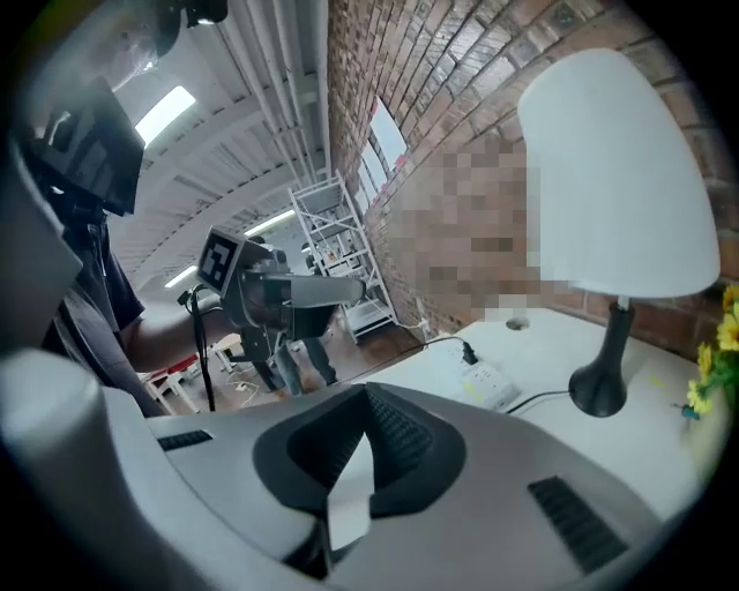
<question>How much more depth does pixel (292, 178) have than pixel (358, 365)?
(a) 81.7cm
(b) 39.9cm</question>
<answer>a</answer>
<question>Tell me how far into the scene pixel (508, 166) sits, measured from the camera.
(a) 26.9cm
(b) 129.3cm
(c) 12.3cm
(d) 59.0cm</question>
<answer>a</answer>
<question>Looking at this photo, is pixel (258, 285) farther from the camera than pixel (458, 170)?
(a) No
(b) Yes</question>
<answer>a</answer>
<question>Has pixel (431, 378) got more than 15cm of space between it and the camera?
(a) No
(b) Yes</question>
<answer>b</answer>
